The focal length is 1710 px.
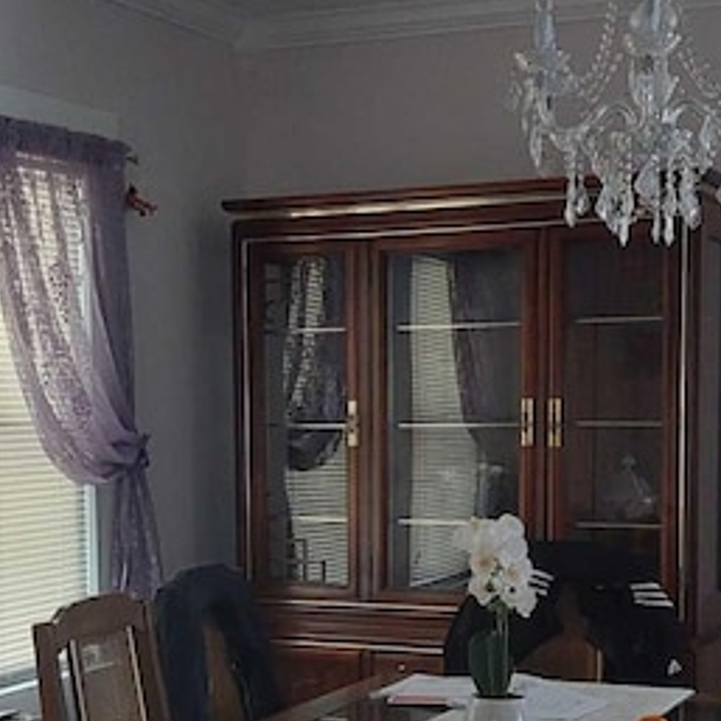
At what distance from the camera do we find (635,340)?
4616mm

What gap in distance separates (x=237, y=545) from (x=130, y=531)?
1.85 ft

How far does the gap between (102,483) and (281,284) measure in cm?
85

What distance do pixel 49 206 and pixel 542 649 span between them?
1.66 meters

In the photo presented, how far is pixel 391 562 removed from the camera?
15.9ft

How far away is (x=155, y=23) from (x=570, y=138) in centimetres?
203

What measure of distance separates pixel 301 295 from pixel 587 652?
1.49 metres

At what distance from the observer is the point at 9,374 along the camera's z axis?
4.31 m

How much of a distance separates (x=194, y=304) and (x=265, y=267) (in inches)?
11.0

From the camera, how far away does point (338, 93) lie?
212 inches

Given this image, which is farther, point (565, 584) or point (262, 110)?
point (262, 110)

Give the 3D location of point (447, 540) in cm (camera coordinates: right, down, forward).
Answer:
(25, 51, 484)

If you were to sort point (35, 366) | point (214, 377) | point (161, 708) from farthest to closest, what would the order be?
point (214, 377) → point (35, 366) → point (161, 708)

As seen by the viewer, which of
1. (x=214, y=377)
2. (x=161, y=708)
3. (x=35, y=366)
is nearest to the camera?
(x=161, y=708)

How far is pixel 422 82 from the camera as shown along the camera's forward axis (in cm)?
526

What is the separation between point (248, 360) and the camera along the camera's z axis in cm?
501

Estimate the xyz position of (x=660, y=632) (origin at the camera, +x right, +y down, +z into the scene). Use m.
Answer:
(0.77, 0.70, 4.36)

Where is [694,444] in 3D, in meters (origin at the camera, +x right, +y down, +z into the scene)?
(0.88, 0.22, 4.50)

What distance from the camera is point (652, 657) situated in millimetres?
4318

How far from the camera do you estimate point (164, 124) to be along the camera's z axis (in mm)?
5058

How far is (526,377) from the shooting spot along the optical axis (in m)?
4.70

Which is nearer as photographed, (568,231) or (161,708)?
(161,708)

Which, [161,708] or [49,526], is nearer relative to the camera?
[161,708]
